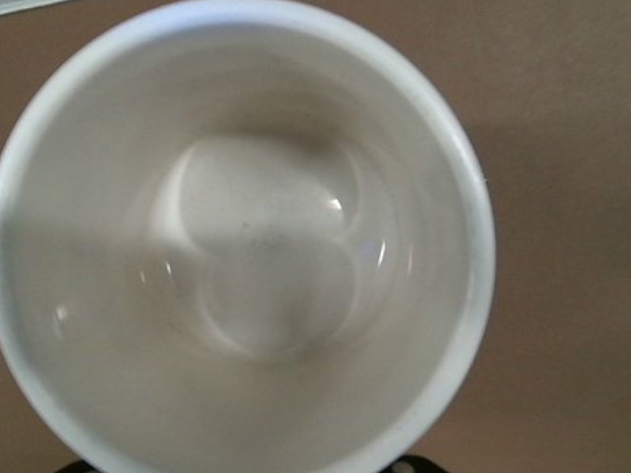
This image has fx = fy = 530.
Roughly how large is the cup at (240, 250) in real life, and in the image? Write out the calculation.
Real span: about 9.2 cm
Edges: (57, 434), (419, 72)
Apparent span = sqrt((419 - 57)^2 + (434 - 72)^2) = 512 px
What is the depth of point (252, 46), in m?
0.106
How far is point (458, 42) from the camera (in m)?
0.215
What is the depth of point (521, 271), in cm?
22.2
